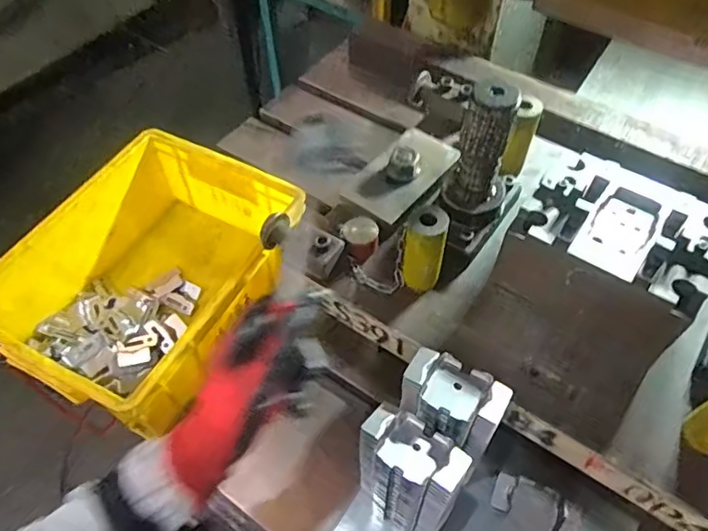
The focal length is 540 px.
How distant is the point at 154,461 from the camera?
360 mm

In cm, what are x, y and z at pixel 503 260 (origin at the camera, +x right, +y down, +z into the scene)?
(16.2, -0.4, 58.8)

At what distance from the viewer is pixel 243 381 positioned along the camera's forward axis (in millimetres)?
357

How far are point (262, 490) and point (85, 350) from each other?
0.268 m

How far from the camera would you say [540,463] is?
0.590 meters

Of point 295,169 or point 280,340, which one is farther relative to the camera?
point 295,169

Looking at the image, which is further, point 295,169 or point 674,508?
point 295,169

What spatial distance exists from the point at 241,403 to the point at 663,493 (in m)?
0.384

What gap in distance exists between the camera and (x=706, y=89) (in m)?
1.127

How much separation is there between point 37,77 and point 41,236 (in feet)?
7.408

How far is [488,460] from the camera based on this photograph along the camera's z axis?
597 mm

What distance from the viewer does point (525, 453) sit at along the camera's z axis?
596 mm

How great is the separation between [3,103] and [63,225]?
2116mm

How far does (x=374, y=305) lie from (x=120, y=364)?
314 mm

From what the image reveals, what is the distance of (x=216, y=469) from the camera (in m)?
0.366

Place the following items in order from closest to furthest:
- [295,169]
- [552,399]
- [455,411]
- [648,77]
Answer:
[455,411], [552,399], [295,169], [648,77]

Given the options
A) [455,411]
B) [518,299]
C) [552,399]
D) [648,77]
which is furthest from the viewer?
[648,77]

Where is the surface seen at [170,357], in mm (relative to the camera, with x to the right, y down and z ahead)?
(-188, 95, 554)

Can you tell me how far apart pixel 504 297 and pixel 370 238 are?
160 millimetres

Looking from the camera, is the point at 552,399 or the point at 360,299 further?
the point at 360,299

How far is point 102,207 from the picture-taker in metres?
0.703

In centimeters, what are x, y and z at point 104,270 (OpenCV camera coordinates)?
(-35.4, 0.9, 77.5)

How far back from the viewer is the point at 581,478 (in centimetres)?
57.6
